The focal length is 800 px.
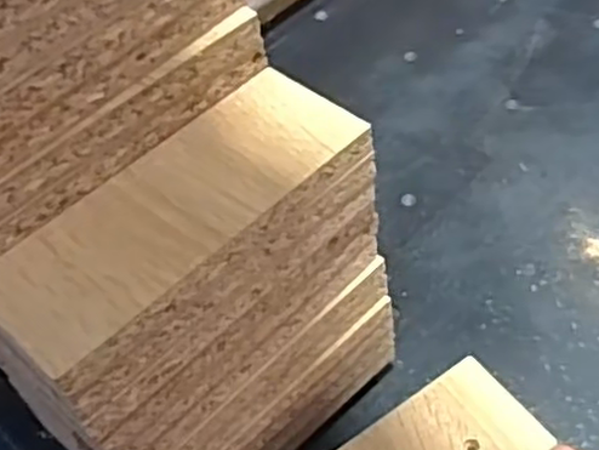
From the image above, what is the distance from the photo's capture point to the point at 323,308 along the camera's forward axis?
0.397 m

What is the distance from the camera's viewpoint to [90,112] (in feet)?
1.071

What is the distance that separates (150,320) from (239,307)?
4.9 cm

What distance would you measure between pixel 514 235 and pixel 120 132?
311mm

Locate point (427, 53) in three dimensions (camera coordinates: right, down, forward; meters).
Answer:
(0.110, -0.146, 0.692)

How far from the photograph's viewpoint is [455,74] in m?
0.669

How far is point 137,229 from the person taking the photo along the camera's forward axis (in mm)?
325

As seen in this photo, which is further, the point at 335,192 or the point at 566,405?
the point at 566,405

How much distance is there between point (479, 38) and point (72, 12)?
0.467 metres

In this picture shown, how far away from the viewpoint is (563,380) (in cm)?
47.1

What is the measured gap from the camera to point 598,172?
57.7 centimetres

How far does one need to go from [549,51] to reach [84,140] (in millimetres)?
468

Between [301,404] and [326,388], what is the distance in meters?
0.020

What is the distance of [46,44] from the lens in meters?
0.299

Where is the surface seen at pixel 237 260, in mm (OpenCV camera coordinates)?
(-25, 14, 324)

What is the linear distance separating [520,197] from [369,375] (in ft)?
0.631

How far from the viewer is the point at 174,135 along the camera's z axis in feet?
1.179

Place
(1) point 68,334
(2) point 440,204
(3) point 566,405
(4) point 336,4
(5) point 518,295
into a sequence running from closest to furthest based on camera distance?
(1) point 68,334 → (3) point 566,405 → (5) point 518,295 → (2) point 440,204 → (4) point 336,4

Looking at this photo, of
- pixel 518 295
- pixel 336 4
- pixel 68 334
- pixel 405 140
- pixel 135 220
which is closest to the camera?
pixel 68 334

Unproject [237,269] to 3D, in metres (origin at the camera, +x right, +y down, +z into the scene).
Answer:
(-0.025, 0.018, 0.327)

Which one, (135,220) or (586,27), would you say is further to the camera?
(586,27)

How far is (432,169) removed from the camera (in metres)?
0.600
